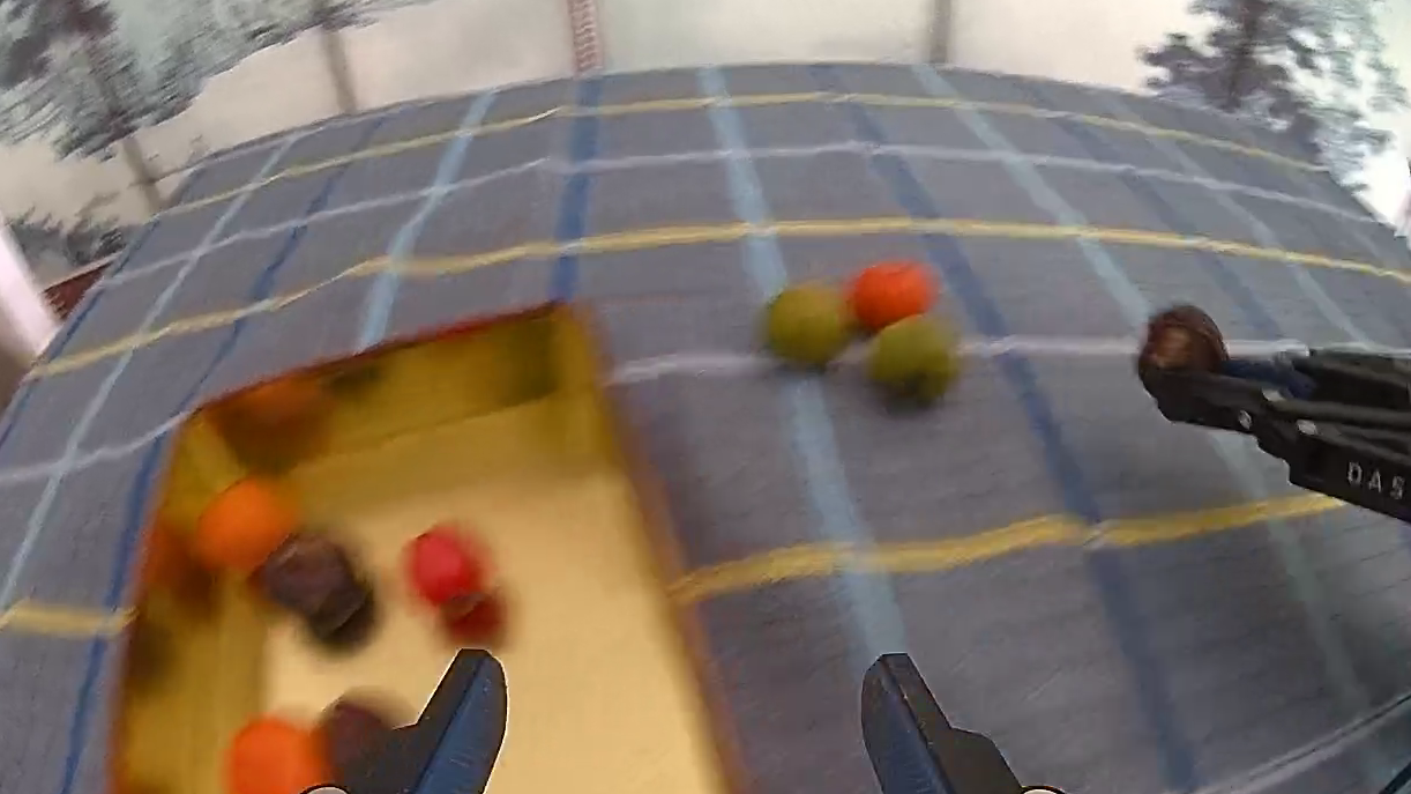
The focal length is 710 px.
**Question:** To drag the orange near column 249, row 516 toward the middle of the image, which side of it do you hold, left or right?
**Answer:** Right

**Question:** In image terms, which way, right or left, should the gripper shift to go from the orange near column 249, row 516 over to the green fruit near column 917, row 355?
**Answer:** Right

